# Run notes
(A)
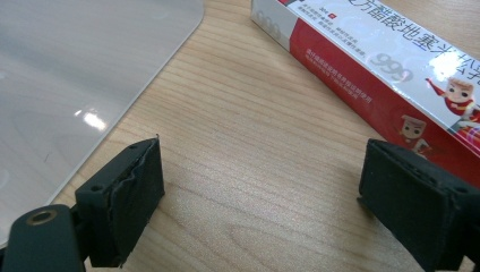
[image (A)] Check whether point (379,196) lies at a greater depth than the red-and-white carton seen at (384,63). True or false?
False.

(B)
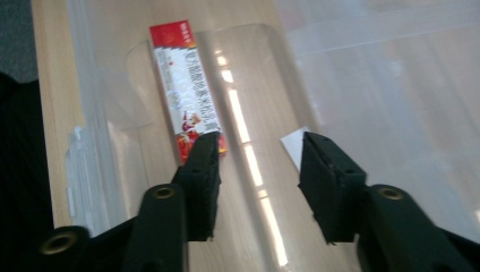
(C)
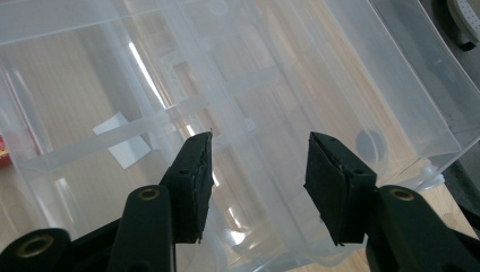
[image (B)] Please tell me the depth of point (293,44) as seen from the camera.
About 28.2 cm.

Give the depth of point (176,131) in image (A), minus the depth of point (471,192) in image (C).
-99.8 cm.

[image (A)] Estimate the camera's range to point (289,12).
About 12.2 cm.

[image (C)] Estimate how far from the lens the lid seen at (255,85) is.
About 31.0 cm.

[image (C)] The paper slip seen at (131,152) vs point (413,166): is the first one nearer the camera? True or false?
True.

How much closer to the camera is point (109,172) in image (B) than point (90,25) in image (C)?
5.8 cm.

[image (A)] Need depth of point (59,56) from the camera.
About 13.7 cm.

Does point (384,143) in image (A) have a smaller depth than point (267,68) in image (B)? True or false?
True.

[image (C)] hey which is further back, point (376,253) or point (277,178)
Point (277,178).

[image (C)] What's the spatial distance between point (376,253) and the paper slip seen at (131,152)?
About 23.4 cm.

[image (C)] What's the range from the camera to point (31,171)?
About 22.0 cm.

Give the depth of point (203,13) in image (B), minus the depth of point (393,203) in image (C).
21.3 cm.

